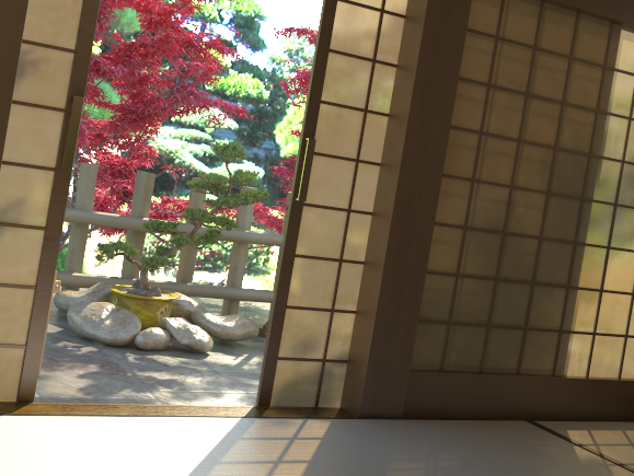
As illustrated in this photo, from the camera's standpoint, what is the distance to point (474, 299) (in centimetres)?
508

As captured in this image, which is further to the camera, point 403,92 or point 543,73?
point 543,73

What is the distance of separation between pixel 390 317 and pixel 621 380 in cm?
169

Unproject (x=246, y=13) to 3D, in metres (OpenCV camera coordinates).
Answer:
(-0.78, -2.51, 10.81)

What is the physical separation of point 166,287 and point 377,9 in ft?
10.1

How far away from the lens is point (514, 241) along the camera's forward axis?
5147mm

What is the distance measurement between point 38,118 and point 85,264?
6.66 metres

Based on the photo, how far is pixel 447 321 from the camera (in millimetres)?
5023

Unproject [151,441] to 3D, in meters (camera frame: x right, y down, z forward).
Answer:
(-0.64, 0.79, 3.91)

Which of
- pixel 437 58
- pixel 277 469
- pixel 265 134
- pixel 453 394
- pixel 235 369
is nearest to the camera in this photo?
pixel 277 469

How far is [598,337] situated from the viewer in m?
5.52

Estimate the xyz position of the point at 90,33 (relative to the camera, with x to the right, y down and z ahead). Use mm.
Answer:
(-948, -860, 4114)

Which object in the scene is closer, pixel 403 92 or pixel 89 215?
pixel 403 92

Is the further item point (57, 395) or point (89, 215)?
point (89, 215)

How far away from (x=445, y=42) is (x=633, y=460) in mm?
2239

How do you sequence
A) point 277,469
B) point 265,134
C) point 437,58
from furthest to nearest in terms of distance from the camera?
point 265,134 → point 437,58 → point 277,469

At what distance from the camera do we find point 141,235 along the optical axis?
23.0ft

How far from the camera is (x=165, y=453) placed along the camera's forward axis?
3.79 metres

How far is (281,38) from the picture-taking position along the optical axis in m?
10.9

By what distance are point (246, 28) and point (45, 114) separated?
22.9 feet

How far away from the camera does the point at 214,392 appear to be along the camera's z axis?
17.2 ft

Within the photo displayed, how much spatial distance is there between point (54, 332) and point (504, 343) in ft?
9.06

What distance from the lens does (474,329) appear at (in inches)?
201
